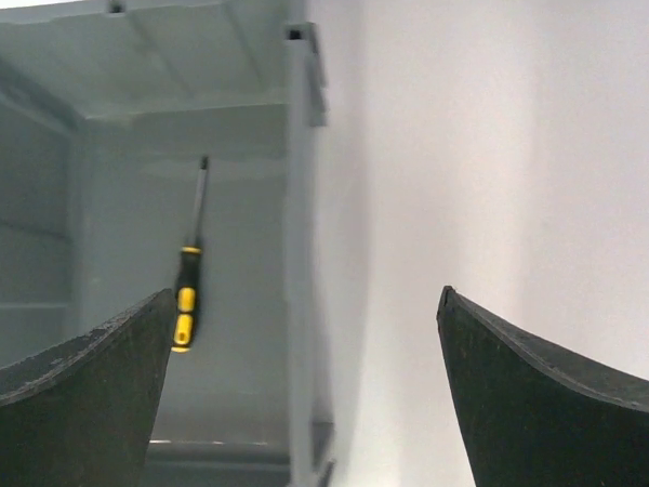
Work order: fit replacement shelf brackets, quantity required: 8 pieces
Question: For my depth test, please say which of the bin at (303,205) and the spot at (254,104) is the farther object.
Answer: Probably the spot at (254,104).

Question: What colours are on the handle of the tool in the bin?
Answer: Black and yellow

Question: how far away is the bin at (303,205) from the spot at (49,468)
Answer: Just about 25.2 cm.

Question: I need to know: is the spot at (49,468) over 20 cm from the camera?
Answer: No.

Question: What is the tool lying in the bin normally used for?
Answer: Turning screws

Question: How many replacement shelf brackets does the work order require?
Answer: The work order requires 8 pieces.

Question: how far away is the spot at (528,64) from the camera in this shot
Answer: Close to 48.5 cm.

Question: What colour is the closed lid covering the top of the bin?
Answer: The bin has no lid covering it; it is open at the top.

